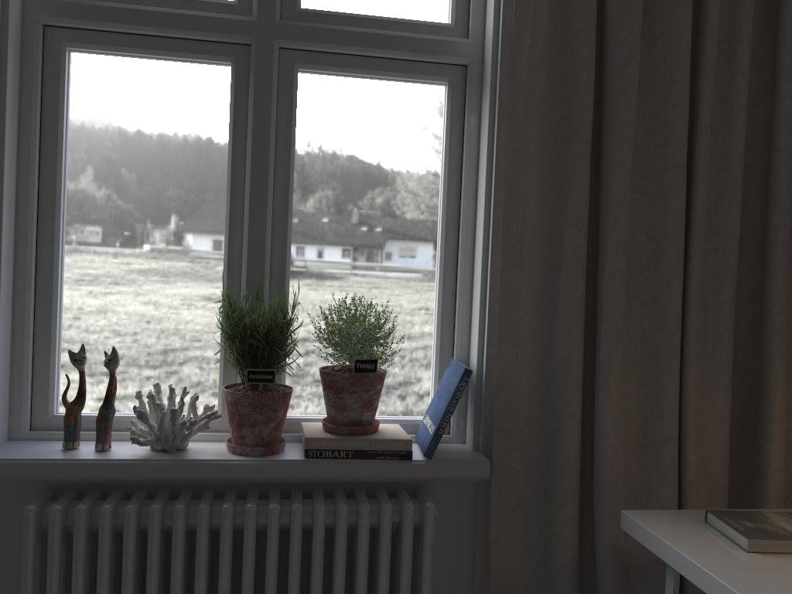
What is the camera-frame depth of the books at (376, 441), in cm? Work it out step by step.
Edge pixels: (302, 436), (411, 437)
Actual size across the view ≈ 25.0 cm
Apparent size = √((411 - 302)² + (437 - 436)²) = 109 px
Focal length ≈ 690 px
Distance from the camera = focal length × actual size / apparent size = 690 × 25.0 / 109 = 158.3 cm
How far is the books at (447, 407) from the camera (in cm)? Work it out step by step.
Edge pixels: (462, 364), (421, 452)
Actual size across the view ≈ 22.6 cm
Apparent size = √((462 - 421)² + (452 - 364)²) = 97 px
Distance from the camera = focal length × actual size / apparent size = 690 × 22.6 / 97 = 160.8 cm
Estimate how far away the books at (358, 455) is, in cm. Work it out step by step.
Edge pixels: (304, 454), (412, 455)
Actual size across the view ≈ 24.7 cm
Apparent size = √((412 - 304)² + (455 - 454)²) = 108 px
Distance from the camera = focal length × actual size / apparent size = 690 × 24.7 / 108 = 157.8 cm
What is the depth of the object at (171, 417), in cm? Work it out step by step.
Edge pixels: (134, 414), (220, 414)
Actual size across the view ≈ 18.8 cm
Apparent size = 220 - 134 = 86 px
Distance from the camera = focal length × actual size / apparent size = 690 × 18.8 / 86 = 150.8 cm
